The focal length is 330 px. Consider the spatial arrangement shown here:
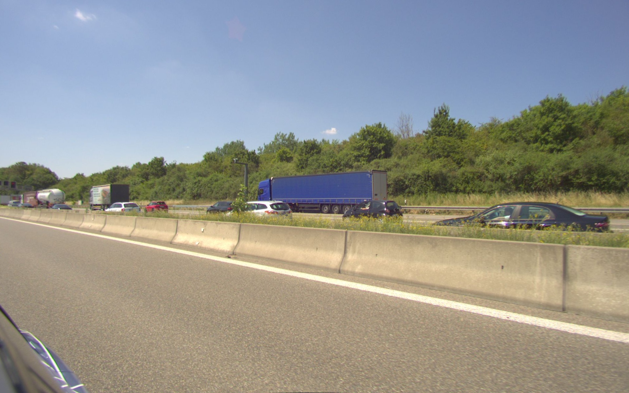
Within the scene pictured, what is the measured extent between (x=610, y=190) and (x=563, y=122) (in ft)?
26.2

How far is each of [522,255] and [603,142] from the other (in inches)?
1444

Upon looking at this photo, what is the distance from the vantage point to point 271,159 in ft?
220

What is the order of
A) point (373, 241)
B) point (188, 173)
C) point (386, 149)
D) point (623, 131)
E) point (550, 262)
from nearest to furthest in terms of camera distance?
point (550, 262) → point (373, 241) → point (623, 131) → point (386, 149) → point (188, 173)

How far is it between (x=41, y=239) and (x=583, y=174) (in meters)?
37.5

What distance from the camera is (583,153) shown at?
99.3 feet

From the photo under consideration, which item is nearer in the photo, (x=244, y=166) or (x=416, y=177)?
(x=416, y=177)

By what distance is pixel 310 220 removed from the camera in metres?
10.4

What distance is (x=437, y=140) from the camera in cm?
4268

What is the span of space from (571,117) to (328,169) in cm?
2843

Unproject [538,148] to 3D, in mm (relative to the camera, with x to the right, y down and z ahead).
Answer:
(23475, -4628, 33483)

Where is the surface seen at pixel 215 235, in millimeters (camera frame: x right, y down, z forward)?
(-2726, 1146, 9479)

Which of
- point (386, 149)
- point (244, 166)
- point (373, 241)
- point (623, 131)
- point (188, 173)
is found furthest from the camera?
point (188, 173)

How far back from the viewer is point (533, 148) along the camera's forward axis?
3403 centimetres

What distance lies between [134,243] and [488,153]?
36.8 m

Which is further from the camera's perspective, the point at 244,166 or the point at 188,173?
the point at 188,173

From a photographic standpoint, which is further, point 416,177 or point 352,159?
point 352,159

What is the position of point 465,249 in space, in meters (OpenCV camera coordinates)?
(2.40, 0.81, 5.04)

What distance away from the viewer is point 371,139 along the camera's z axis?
4680cm

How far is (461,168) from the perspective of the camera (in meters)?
35.2

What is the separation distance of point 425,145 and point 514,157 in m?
10.8

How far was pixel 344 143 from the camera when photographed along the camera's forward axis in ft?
205

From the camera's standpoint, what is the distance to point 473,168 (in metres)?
34.7
